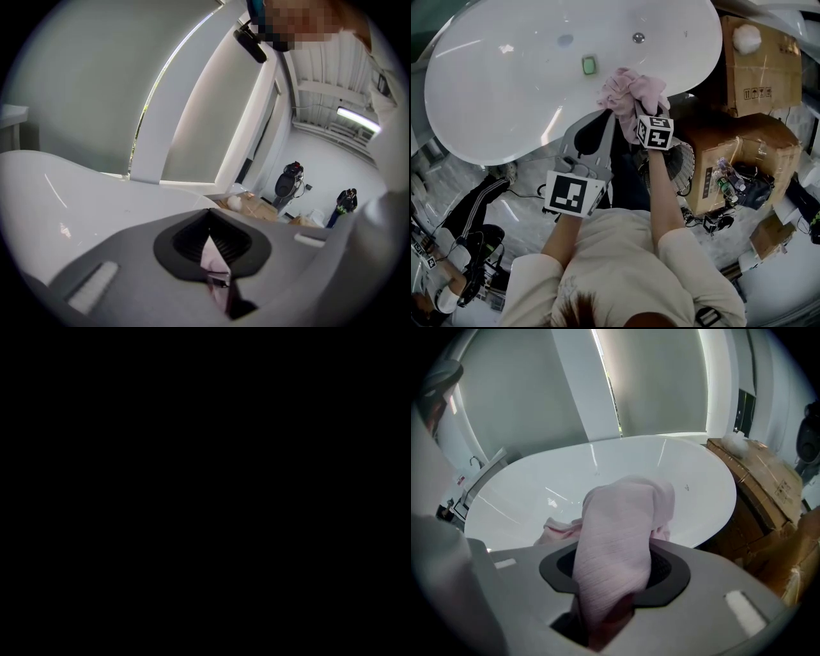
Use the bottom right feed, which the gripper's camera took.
**From the point at (540, 425), how far is the point at (611, 542)?
[A] 197.3 cm [B] 97.6 cm [C] 398.8 cm**
[B]

**what depth is the point at (611, 542) at
[A] 2.5 cm [B] 6.6 cm [C] 10.6 cm [D] 4.1 cm**
[B]

**Estimate the distance between the camera and the point at (626, 453).
[A] 53.3 cm [B] 34.8 cm [C] 81.4 cm [D] 22.8 cm**
[A]

**From the point at (593, 414), how far is the point at (537, 475)?
[A] 12.3 cm [B] 57.6 cm [C] 26.6 cm [D] 5.7 cm**
[B]

**What is the true 3D distance from the point at (526, 513) to the point at (626, 453)?
[A] 174.0 cm [B] 81.2 cm**
[B]

